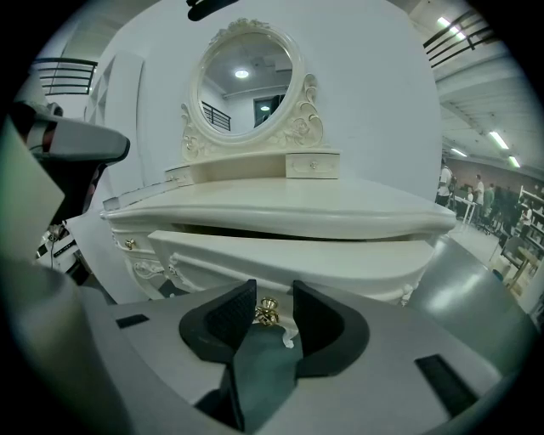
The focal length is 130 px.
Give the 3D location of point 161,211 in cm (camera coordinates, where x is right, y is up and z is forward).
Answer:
(-18.7, 1.3, 17.2)

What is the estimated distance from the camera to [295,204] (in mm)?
129

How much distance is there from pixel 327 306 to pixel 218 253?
10.0 centimetres

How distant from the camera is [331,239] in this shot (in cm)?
12.3

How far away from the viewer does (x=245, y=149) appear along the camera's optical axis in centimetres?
48.9

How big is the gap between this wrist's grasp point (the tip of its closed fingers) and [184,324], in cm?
7.3

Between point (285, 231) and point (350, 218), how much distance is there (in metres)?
0.063

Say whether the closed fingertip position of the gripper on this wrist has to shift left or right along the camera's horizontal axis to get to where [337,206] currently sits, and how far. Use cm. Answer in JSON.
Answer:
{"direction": "right", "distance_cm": 6.7}

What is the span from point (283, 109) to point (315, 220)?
50.9cm

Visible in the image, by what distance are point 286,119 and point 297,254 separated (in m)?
0.515

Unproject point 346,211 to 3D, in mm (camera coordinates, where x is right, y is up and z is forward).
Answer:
(65, 7, 109)

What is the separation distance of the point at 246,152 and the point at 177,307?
1.813 ft

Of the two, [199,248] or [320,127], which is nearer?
[199,248]

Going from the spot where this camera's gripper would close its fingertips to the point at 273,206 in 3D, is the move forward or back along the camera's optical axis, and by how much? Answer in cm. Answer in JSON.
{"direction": "forward", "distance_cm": 2.4}

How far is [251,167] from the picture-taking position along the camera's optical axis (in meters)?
0.486

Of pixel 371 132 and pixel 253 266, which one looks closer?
pixel 253 266

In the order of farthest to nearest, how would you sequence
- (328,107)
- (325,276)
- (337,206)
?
(328,107) → (337,206) → (325,276)

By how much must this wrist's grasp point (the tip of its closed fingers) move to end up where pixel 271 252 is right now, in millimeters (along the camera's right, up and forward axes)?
(4, 23, 4)

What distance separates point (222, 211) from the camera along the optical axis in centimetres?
14.6

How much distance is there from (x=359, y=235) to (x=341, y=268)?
3.9cm

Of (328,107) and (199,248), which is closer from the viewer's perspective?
(199,248)

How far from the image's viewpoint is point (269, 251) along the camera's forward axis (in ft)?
0.368

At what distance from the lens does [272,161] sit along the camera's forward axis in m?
0.451

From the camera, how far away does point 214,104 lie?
1.576 feet

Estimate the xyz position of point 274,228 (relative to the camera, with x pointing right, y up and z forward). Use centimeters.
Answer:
(-0.1, -1.0, 13.0)

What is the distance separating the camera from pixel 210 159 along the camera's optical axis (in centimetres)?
42.4

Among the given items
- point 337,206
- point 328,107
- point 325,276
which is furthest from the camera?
point 328,107
